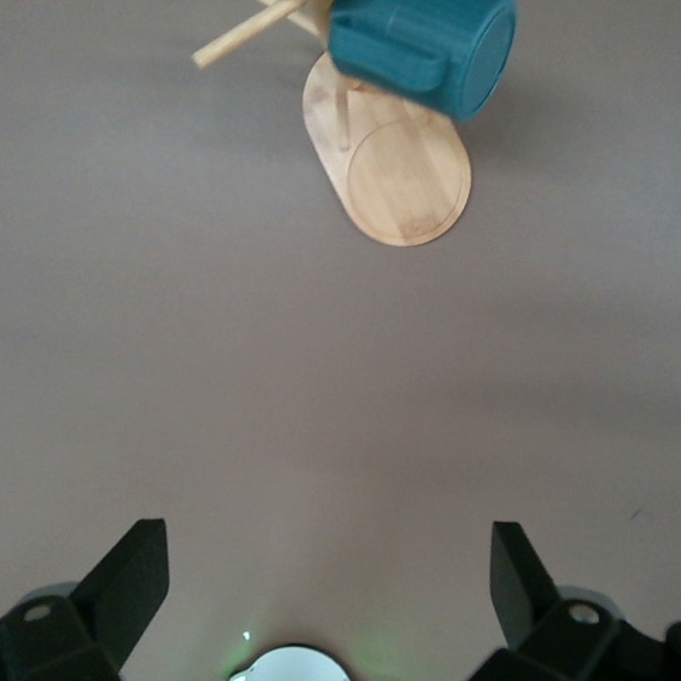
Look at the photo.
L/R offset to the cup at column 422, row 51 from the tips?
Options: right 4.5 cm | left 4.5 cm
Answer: right 4.5 cm
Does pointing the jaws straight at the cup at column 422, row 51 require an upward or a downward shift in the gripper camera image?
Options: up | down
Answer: up
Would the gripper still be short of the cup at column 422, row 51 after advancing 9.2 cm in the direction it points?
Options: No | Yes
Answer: Yes
